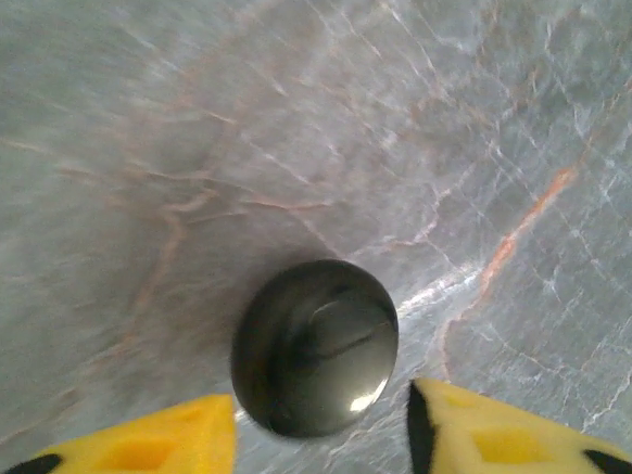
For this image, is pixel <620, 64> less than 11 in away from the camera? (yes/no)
yes

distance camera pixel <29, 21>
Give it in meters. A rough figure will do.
roughly 0.10 m

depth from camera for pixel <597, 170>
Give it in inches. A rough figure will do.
roughly 6 in

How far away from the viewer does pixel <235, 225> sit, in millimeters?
roughly 121 mm

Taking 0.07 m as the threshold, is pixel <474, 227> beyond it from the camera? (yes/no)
yes

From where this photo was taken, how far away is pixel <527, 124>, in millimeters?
roughly 144 mm

